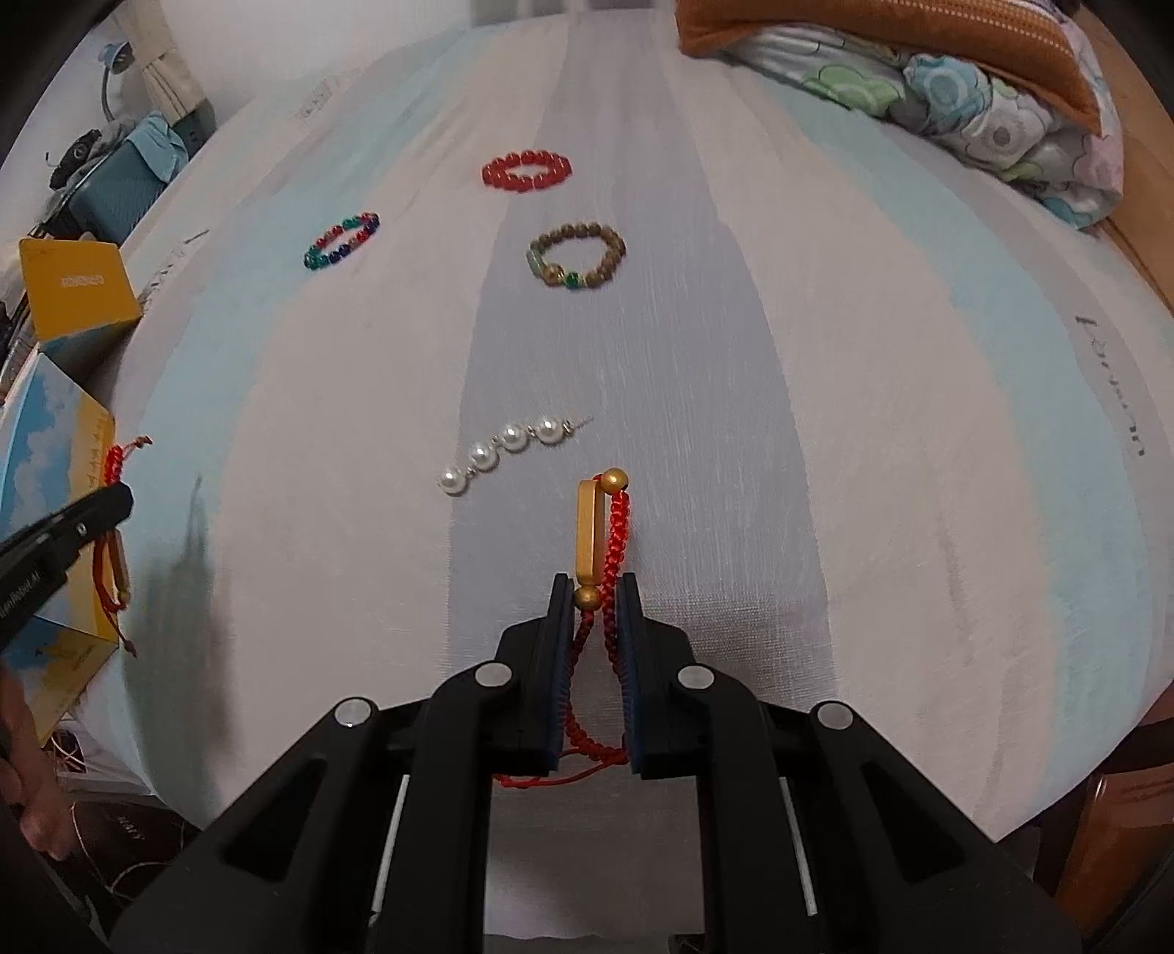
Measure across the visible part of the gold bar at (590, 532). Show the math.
True span ≈ 2.8 cm
Edge pixels: (590, 479), (590, 584)
Apparent span = 584 - 479 = 105 px
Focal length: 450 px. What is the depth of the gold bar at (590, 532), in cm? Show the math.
Depth = focal length * true span / apparent span = 450 * 2.8 / 105 = 12.0 cm
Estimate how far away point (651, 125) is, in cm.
34.6
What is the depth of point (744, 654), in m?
0.152
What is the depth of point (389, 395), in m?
0.205
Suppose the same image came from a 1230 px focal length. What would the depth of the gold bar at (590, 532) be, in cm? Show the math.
Depth = focal length * true span / apparent span = 1230 * 2.8 / 105 = 32.8 cm
